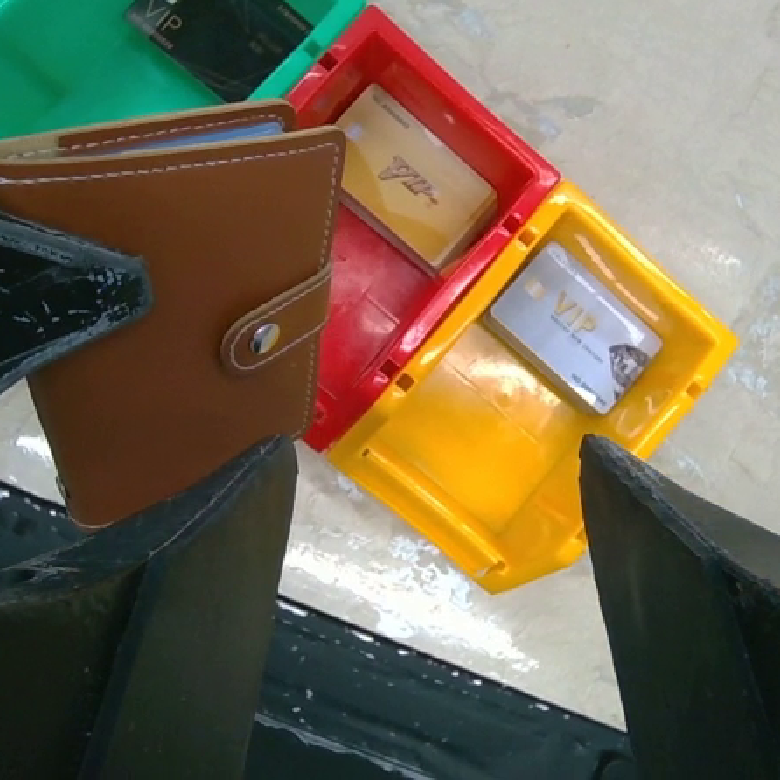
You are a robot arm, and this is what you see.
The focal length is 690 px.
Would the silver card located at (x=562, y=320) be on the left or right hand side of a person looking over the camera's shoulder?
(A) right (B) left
A
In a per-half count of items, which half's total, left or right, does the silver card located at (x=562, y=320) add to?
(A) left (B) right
B
